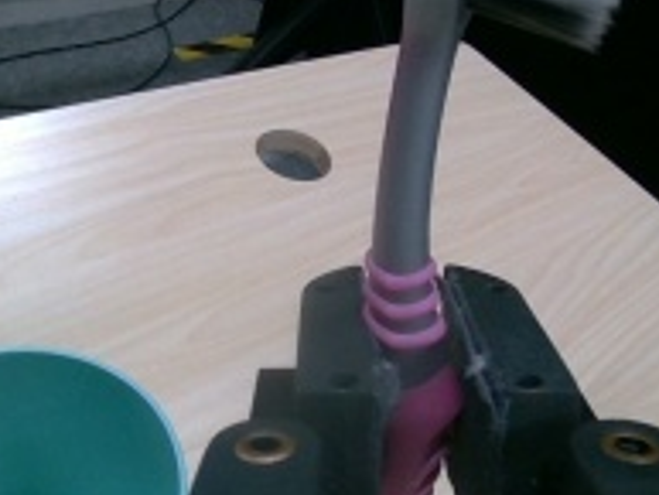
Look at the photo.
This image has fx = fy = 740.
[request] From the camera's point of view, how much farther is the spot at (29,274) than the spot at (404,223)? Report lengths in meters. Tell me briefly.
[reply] The spot at (29,274) is farther by 0.268 metres.
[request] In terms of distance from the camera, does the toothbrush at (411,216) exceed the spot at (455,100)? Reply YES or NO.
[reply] NO.
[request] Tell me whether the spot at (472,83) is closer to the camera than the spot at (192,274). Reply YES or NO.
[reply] NO.
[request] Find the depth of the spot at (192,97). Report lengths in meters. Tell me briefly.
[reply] About 0.486 metres from the camera.
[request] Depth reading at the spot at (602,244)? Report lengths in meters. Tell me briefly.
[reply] Somewhere near 0.505 metres.
